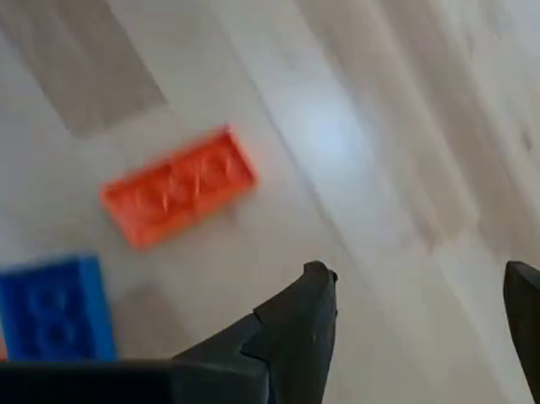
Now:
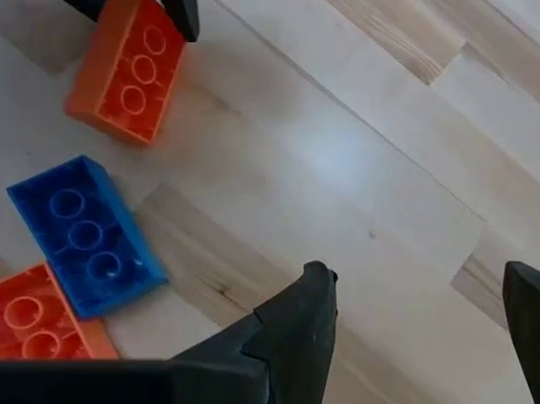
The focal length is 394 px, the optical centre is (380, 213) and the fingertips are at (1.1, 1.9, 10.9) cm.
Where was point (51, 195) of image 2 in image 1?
[34, 286]
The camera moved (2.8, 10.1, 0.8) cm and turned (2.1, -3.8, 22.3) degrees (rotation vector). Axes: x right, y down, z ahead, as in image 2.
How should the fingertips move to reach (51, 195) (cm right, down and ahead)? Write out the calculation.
Match in image 1: (34, 286)
Lens distortion: small
Corrected for the turn = (34, 286) rotated by (-2.1, 3.8, -22.3) degrees = (126, 413)
Parallax in y = 413 - 195 = 218 px
Pixels from centre = 413 - 213 = 200 px
Depth = (focal length * move down - pixels from centre * move ahead) / parallax = (394 * 10.1 - 200 * 0.8) / 218 = (3979.4 - 160) / 218 = 3819.4 / 218 = 17.5 cm
Right of the camera ≈ -14.8 cm
Down from the camera ≈ -0.8 cm
From the fingertips = (right, down, depth) - fingertips = (-14.8, -0.8, 17.5) - (1.1, 1.9, 10.9) = (-15.9, -2.7, 6.6) cm
Between the fingers? no
